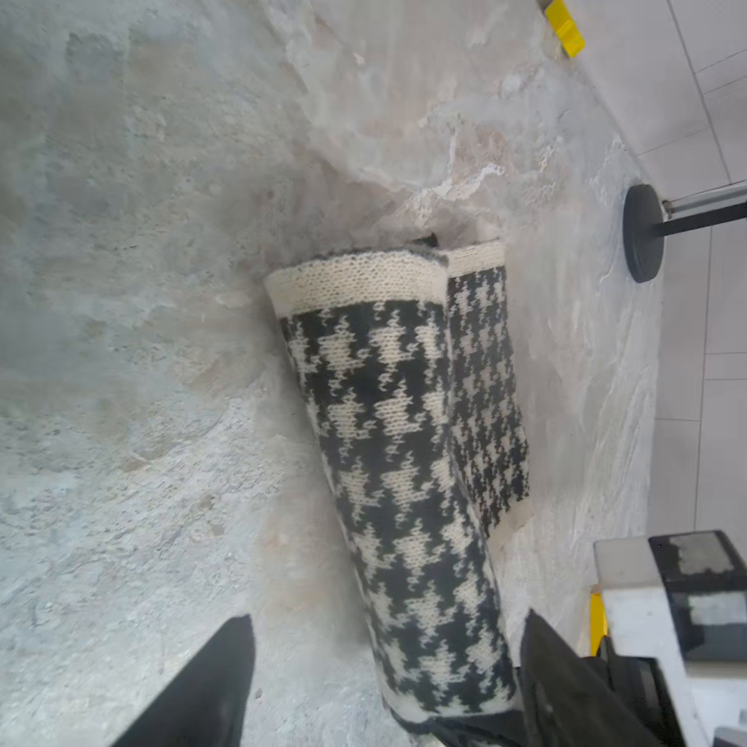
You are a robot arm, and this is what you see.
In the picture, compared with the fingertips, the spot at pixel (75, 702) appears lower.
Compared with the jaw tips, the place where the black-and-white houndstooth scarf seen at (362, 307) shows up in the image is higher.
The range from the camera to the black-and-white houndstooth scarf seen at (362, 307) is 163 mm.
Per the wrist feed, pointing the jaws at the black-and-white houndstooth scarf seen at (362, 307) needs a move up.
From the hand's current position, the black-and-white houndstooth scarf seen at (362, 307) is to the left.
